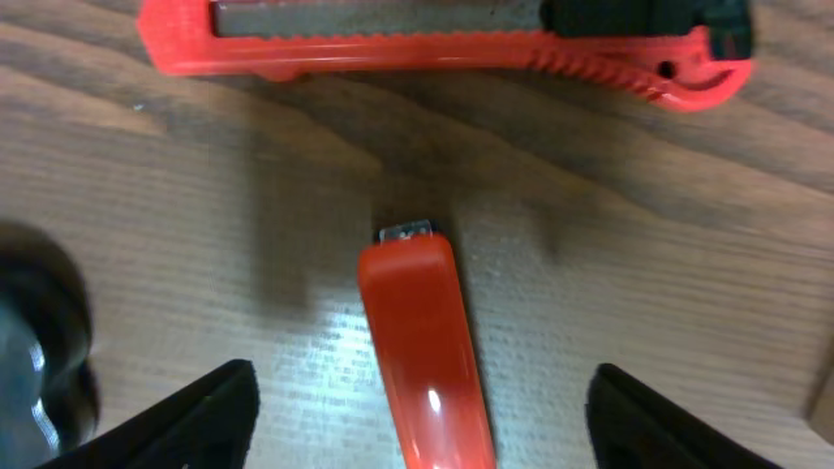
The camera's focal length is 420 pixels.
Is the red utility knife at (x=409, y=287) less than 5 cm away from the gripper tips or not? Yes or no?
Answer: Yes.
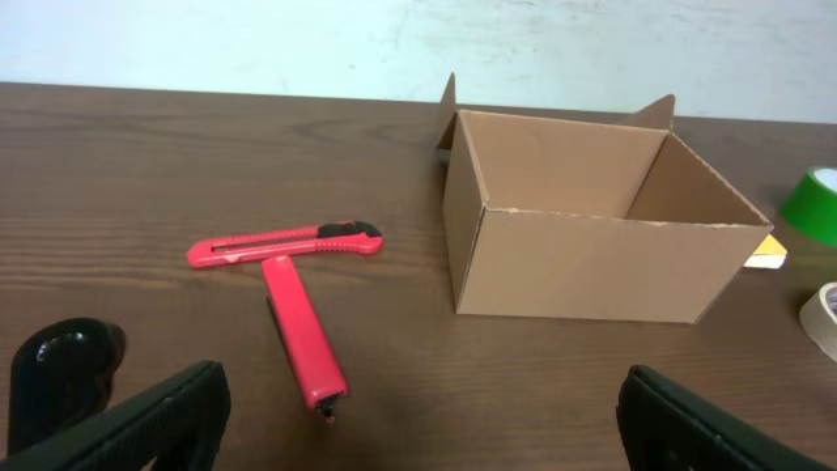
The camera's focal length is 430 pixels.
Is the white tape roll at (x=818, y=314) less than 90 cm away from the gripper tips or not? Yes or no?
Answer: Yes.
